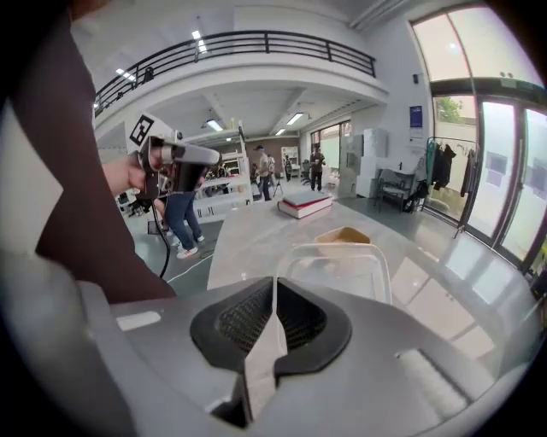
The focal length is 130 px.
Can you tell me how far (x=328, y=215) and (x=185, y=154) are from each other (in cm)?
60.0

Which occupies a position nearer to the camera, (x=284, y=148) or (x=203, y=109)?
(x=203, y=109)

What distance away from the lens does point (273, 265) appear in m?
0.358

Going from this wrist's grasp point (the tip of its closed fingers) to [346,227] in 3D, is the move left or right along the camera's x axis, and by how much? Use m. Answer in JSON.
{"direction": "right", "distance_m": 0.249}

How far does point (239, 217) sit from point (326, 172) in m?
4.826

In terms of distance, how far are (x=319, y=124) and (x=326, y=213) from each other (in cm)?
531.2

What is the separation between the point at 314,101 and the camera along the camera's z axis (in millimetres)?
2817

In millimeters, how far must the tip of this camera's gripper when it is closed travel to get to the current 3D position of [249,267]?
283

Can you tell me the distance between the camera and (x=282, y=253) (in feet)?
1.316

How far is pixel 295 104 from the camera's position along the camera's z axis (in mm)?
2708

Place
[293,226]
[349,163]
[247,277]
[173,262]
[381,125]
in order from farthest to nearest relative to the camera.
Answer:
[349,163] > [381,125] > [173,262] > [293,226] > [247,277]

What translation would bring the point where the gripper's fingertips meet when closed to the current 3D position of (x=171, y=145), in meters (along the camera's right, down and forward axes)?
(-0.175, -0.172, 0.064)

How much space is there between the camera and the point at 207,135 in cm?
174.0

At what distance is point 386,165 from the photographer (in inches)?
94.33

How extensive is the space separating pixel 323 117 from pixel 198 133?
15.883 feet

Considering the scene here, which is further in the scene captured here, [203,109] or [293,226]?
[203,109]

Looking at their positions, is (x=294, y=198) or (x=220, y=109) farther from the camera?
(x=220, y=109)

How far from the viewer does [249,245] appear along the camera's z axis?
0.457 metres

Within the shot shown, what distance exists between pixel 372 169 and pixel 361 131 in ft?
4.515

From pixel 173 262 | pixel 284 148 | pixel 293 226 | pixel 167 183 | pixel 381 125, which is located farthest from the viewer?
pixel 284 148

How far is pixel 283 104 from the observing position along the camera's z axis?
2.999 m

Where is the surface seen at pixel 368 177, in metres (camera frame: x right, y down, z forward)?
(2.214, -0.872, 2.644)

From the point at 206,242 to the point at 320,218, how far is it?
1732mm

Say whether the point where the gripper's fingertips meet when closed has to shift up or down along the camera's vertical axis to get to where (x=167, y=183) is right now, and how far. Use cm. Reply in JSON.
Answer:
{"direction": "up", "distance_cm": 11.2}

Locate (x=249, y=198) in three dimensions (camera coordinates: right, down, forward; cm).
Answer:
(-50.7, -30.3, 242.0)

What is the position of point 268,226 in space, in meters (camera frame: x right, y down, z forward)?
(-0.034, 0.056, 0.570)

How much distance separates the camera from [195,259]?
1413 millimetres
